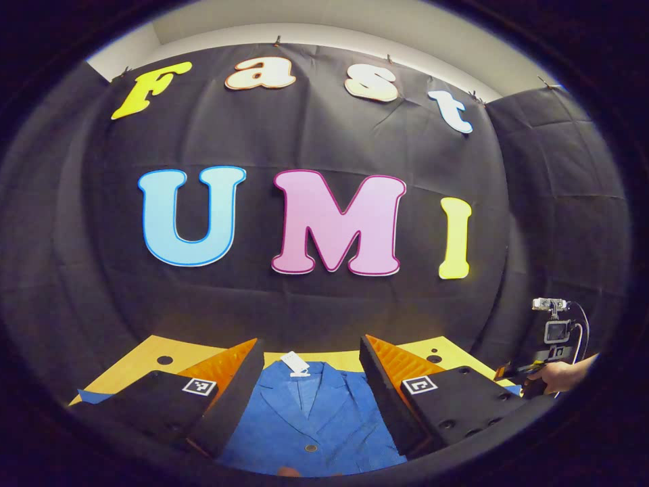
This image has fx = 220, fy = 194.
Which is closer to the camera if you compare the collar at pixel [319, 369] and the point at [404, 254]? collar at pixel [319, 369]
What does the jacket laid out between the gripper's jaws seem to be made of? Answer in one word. Fabric
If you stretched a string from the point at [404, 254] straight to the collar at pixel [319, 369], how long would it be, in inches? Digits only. 19.3
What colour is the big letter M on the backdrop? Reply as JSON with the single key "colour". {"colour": "pink"}
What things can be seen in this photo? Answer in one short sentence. There are colourful letters on a dark cloth backdrop, a garment on a table, two gripper jaws with square markers, and a hand holding a device with a camera.
